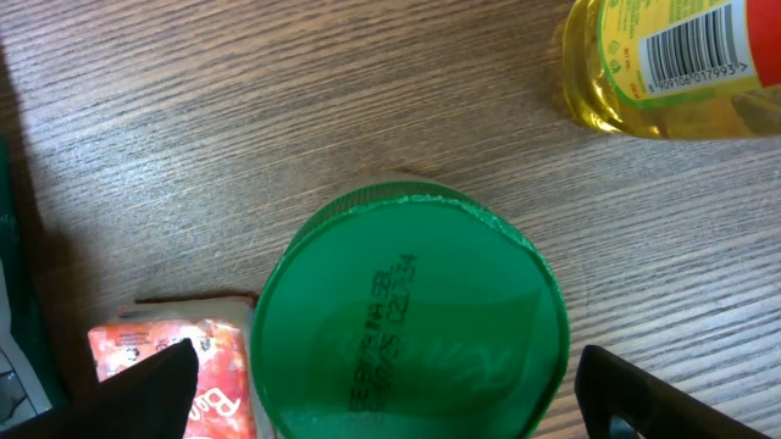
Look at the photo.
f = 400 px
Input: Compute the distance along the gripper's forward axis from the finger tips to the red-orange packet.
A. 165 mm
B. 54 mm
C. 31 mm
D. 94 mm
Output: C
Input: The oil bottle — how far ahead of the fingertips along the approach axis?
A. 21 mm
B. 39 mm
C. 73 mm
D. 11 mm
Output: B
Input: What's the sideways correction so the jaws line up with the oil bottle?
A. 73 mm to the left
B. 73 mm to the right
Output: B
Input: Operator question: how far should I jog the arm left/right and up/down to center on the green-capped container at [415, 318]?
Output: 6 mm to the right, 20 mm up
Input: In the end effector's frame, what is the left/right and up/down move toward the red-orange packet?
A. 58 mm to the left, 40 mm up
B. 58 mm to the left, 40 mm down
C. 58 mm to the right, 40 mm up
D. 58 mm to the right, 40 mm down
Output: B
Input: In the eye-in-hand camera, how far vertically is the oil bottle from the gripper's approach line?
A. 64 mm down
B. 64 mm up
Output: B
